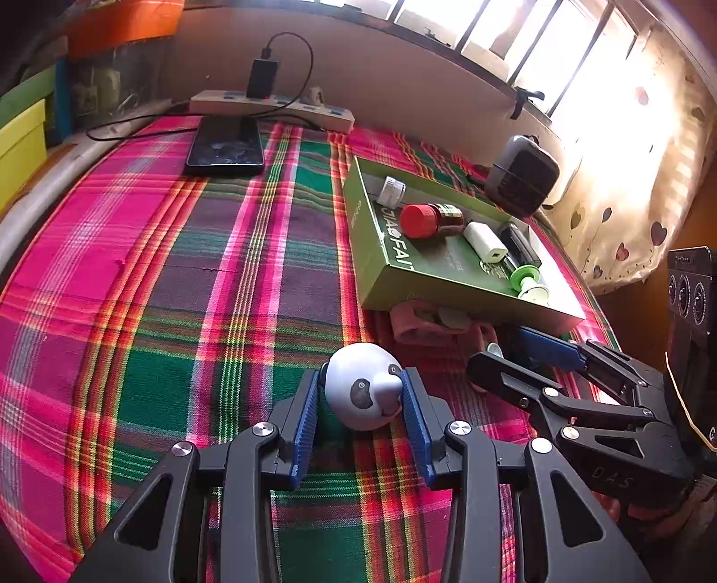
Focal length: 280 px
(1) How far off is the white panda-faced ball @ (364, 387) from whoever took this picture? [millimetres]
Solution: Depth: 108 millimetres.
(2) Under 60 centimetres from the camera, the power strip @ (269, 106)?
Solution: Yes.
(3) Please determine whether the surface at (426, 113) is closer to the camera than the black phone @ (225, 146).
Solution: No.
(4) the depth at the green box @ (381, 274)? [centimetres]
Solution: Estimated at 13.8 centimetres.
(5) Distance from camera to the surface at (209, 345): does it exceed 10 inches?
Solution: No.
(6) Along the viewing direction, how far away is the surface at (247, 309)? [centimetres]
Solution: 13.9 centimetres or so.
